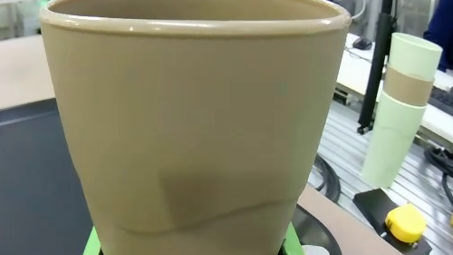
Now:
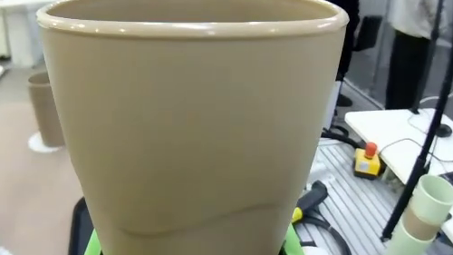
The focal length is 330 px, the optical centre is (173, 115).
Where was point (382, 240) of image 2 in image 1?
[361, 131]
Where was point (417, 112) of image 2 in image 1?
hidden
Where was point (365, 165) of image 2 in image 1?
hidden
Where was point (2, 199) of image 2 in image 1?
out of view
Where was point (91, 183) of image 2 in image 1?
on the gripper
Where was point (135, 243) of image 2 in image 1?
on the gripper
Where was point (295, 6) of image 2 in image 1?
on the gripper
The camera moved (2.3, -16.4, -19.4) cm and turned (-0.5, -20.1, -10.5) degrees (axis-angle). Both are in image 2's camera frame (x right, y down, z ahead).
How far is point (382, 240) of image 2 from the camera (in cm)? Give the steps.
In image 1: (361, 131)
Lens distortion: too large to triangulate
Estimated depth ≈ 56.0 cm
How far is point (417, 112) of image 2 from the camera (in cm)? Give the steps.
In image 1: hidden, so can't triangulate
Estimated depth ≈ 108.6 cm
